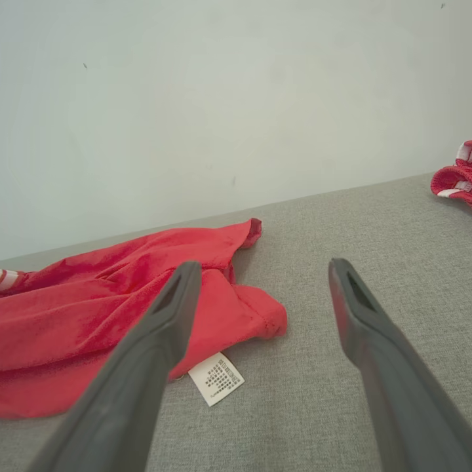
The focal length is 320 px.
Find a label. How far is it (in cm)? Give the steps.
Position in the image: (216, 378)
Endpoints: (198, 389), (234, 365)
Apparent span = sqrt((234 - 198)**2 + (389 - 365)**2) = 43 px
Physical span ~ 2.7 cm
Distance from the camera = focal length * physical span / apparent span = 320 * 2.7 / 43 = 20.1 cm
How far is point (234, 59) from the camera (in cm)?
52.0
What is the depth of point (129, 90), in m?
0.547
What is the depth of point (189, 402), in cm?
20.3
